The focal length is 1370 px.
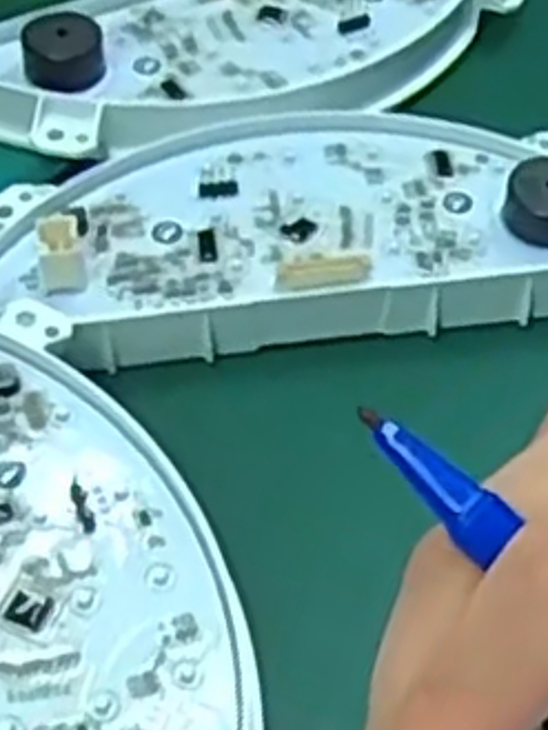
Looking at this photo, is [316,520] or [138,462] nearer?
[138,462]

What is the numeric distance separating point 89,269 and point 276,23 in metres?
0.10

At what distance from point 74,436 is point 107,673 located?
0.178 feet

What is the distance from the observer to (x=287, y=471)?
32.3cm

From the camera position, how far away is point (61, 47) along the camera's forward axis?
36.4 centimetres

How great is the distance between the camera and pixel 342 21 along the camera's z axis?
1.276 feet

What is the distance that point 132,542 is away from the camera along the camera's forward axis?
0.27 m

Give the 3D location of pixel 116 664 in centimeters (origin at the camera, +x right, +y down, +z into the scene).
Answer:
(-2.9, 5.6, 25.7)

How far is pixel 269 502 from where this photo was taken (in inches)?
12.61

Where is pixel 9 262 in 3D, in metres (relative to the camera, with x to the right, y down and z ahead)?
(-0.063, -0.024, 0.332)

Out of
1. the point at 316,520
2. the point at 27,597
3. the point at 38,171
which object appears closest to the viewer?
the point at 27,597

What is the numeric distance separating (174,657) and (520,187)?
0.14 metres

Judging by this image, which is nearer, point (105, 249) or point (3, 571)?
point (3, 571)

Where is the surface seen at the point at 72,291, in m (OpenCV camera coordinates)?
(-0.047, -0.017, 0.327)

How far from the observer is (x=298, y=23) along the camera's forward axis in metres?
0.39

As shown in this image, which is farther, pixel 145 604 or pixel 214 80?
pixel 214 80

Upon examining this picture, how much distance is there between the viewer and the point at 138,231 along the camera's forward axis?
0.34 m

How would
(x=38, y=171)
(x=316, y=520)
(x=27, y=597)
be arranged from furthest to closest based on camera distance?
(x=38, y=171), (x=316, y=520), (x=27, y=597)

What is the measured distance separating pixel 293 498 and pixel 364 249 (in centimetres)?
6.3

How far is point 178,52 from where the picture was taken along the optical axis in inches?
15.03

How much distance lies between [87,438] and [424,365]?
88 millimetres

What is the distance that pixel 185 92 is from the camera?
1.211 feet

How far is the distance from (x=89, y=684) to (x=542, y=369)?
0.14m
